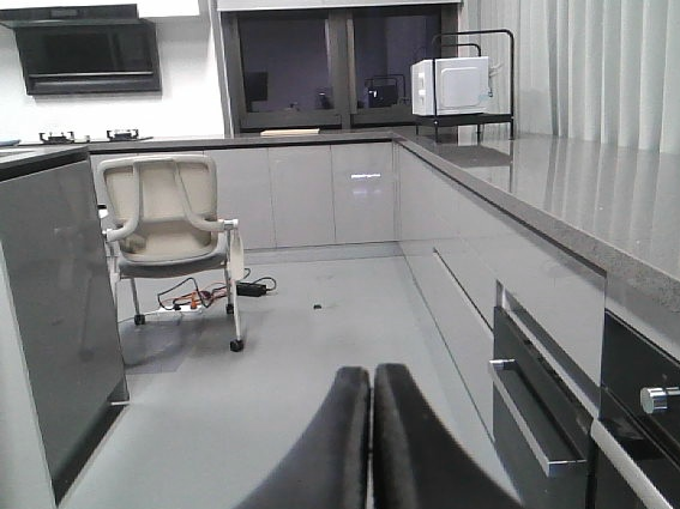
Any idea how wide the white microwave is (m)? Return JSON.
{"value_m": 0.25}
Depth of the white microwave from the viewer (m)? Return JSON.
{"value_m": 2.72}
